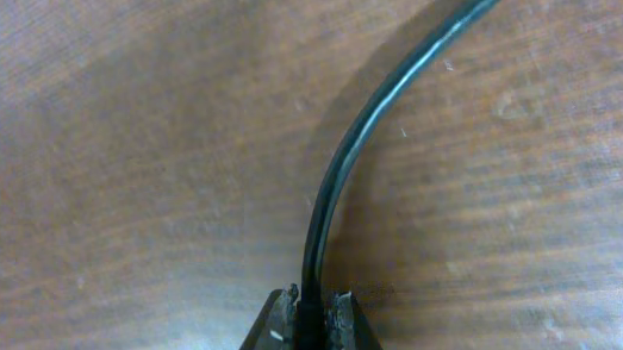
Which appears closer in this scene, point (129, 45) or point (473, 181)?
point (473, 181)

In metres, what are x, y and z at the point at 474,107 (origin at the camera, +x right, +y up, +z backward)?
(0.036, 0.015, -0.085)

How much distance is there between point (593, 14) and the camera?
2.95 inches

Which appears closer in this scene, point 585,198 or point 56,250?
point 585,198

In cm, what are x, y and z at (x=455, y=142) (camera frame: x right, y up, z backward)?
(3.3, 0.7, -8.7)

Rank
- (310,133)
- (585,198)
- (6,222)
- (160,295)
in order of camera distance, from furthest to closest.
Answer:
1. (6,222)
2. (160,295)
3. (310,133)
4. (585,198)

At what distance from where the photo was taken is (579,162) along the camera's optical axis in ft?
0.26

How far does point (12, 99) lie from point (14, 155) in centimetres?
2.1

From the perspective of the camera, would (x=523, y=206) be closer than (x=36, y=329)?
Yes

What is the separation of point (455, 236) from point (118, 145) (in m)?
0.10

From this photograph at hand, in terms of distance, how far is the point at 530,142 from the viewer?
8.2cm

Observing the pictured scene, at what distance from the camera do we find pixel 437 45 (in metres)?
0.08

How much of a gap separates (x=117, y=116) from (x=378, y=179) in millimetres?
86

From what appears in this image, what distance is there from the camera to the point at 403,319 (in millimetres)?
96

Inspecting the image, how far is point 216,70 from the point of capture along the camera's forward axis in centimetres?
10.9

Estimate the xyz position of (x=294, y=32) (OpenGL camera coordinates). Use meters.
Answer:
(-0.004, 0.037, -0.099)

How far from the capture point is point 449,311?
92mm

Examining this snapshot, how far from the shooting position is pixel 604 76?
0.07 meters

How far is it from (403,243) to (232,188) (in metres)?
0.05

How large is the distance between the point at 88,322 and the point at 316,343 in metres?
0.10

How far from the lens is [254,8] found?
102 millimetres

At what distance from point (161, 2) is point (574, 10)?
0.10 metres

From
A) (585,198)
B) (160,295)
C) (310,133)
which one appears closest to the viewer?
(585,198)
